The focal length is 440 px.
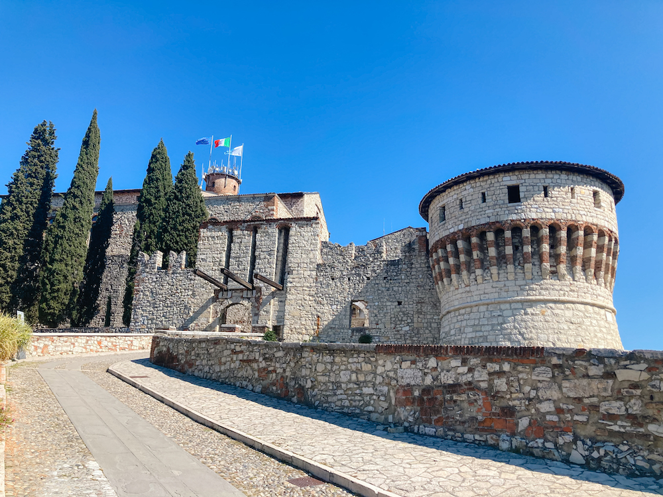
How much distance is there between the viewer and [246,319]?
81.6 ft

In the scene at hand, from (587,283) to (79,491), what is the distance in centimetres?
1611

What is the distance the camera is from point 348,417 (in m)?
8.80

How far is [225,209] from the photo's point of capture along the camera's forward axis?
3638cm

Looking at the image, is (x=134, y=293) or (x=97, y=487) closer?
(x=97, y=487)

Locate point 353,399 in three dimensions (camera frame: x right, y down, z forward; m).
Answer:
(0.43, 3.04, 8.91)

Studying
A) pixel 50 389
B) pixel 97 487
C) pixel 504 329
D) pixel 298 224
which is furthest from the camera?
pixel 298 224

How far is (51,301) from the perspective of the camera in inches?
1094

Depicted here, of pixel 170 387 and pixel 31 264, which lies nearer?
pixel 170 387

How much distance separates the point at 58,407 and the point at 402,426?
265 inches

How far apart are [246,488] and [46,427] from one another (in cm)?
416

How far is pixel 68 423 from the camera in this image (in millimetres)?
7715

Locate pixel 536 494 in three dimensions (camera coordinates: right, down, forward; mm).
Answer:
(2433, 2913, 5266)

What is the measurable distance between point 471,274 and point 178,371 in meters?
11.0

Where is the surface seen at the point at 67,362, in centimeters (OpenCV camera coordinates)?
(-952, 411, 1605)

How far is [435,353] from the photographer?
7.91 m

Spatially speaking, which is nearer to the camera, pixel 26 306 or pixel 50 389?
pixel 50 389

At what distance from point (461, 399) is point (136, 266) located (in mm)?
27592

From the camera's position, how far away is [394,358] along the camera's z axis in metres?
8.43

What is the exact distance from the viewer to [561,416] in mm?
6613

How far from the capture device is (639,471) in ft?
19.2

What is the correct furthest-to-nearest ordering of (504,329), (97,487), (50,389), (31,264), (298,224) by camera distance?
(31,264) > (298,224) > (504,329) > (50,389) > (97,487)

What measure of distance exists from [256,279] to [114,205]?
72.5ft
